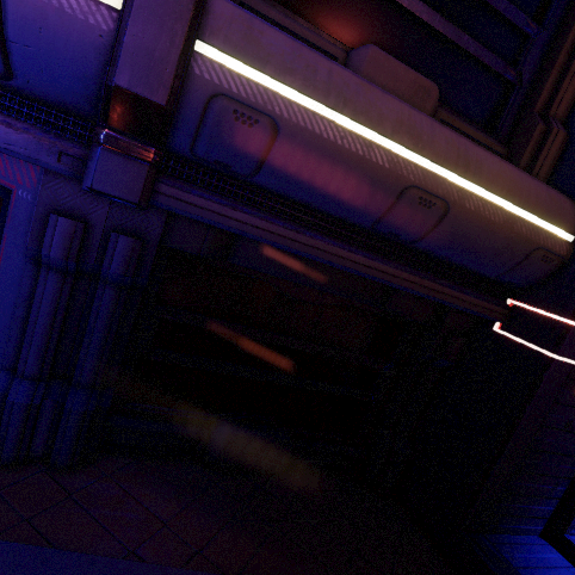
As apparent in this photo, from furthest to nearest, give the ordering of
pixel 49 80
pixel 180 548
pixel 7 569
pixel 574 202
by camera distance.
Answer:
1. pixel 574 202
2. pixel 180 548
3. pixel 49 80
4. pixel 7 569

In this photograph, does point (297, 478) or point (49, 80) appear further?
point (297, 478)

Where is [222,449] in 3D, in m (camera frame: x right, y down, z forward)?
(-0.85, 2.08, 4.82)

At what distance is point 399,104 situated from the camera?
3.57 meters

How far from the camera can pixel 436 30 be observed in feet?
15.0

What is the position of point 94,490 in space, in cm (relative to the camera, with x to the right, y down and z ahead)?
(-202, 213, 386)

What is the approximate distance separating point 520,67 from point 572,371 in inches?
154

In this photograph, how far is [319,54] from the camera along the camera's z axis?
3.29 m

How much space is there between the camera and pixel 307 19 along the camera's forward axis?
13.5ft

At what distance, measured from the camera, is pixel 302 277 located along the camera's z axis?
477 cm

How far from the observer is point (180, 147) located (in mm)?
3169

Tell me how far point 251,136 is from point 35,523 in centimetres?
388

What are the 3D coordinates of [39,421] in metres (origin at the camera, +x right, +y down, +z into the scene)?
(-2.59, 1.40, 3.86)

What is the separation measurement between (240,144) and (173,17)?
36.7 inches

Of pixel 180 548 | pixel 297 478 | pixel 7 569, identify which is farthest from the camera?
pixel 297 478

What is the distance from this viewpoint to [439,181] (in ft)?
12.3

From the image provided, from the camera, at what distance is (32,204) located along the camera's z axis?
360 centimetres

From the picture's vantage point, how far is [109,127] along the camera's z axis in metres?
2.76

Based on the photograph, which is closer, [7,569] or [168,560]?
[7,569]

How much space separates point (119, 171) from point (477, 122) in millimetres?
4551

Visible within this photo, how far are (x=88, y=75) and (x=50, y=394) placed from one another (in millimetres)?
3046

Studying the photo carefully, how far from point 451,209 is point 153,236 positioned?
297 cm

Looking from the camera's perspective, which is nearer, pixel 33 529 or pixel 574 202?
pixel 33 529
